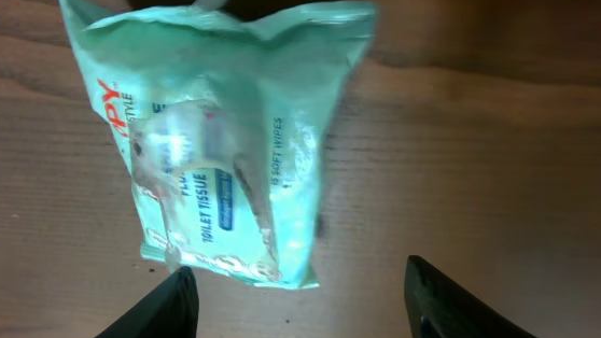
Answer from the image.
1. What's the 3D distance the spot at <21, 73> to the spot at <405, 120> (meters)? A rough figure will do.
0.14
2. From this vantage point, how far off is the spot at <21, 73> (meters)? A rough figure will do.
0.12
3. depth from camera for the spot at <253, 289>
Give it in meters. A rough figure will do.
0.20
4. closer to camera: the spot at <422, 55> or the spot at <41, 182>?
spot at <422, 55>
5. How far does the spot at <405, 120> lie from the point of view of this shot (meters)? A rough figure will do.
0.13
6. Distance of the spot at <247, 194> from the lens (meters)? A rough figure will do.
0.10
7. Tell me the distance between the spot at <41, 182> and the spot at <563, 169>. Give it in meters. A rough figure will do.
0.23
